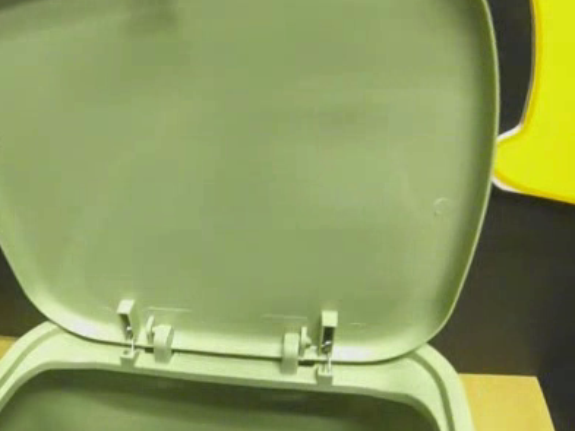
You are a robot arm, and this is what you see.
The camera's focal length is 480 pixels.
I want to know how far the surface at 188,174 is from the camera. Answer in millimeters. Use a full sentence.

Looking through the camera, the surface at 188,174 is about 160 millimetres away.

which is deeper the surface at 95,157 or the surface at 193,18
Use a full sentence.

Of the surface at 95,157 and the surface at 193,18, the more remote from the camera is the surface at 95,157.

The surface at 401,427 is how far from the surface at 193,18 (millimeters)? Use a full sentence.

The distance from the surface at 193,18 to the surface at 401,427 is 198 millimetres.

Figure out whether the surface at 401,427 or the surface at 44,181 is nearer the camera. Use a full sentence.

Of the surface at 44,181 and the surface at 401,427, the one in front from the camera's view is the surface at 44,181.

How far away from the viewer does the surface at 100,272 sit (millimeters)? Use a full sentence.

Relative to the camera, the surface at 100,272 sits at a depth of 184 millimetres.

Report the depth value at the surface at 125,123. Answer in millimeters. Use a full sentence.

From where the picture was taken, the surface at 125,123 is about 150 millimetres away.

